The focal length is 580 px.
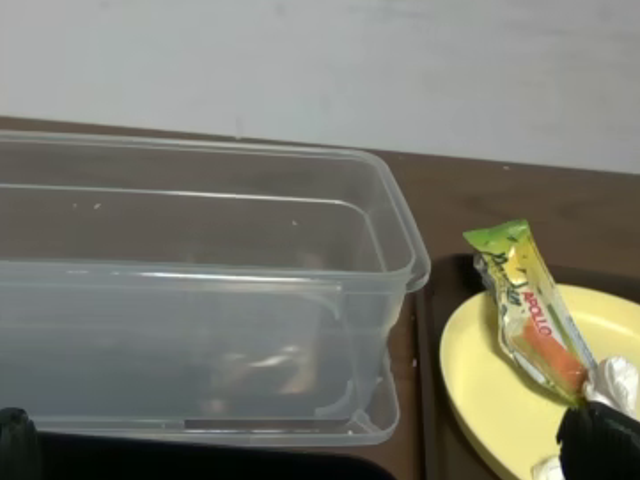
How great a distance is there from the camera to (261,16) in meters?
0.546

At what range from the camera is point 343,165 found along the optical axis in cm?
35.1

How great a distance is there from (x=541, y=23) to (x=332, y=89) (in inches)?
8.21

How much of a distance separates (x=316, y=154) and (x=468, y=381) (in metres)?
0.162

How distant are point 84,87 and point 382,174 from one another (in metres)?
0.394

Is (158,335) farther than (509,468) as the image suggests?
No

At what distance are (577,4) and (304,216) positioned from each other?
363mm

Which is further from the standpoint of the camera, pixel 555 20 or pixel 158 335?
pixel 555 20

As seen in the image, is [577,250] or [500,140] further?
[500,140]

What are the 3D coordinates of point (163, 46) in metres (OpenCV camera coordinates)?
(-0.154, -0.191, 0.559)

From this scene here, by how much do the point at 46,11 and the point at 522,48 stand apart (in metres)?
0.462

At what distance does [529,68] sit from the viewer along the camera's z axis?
57.6cm

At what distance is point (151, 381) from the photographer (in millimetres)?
275

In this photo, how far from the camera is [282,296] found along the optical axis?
9.60 inches

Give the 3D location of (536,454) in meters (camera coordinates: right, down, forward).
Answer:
(0.111, 0.110, 0.300)

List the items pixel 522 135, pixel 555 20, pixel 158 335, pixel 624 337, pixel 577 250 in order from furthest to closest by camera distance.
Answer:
pixel 522 135 > pixel 555 20 > pixel 577 250 > pixel 624 337 > pixel 158 335

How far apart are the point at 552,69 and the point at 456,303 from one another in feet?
1.014

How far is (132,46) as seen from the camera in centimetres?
55.9

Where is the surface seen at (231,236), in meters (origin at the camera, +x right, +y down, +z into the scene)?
(-0.060, -0.002, 0.388)

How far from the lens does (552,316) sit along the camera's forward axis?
360 millimetres

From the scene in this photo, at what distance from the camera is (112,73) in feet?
1.878

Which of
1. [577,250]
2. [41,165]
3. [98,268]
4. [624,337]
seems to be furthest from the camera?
[577,250]

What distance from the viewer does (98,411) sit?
0.934 ft
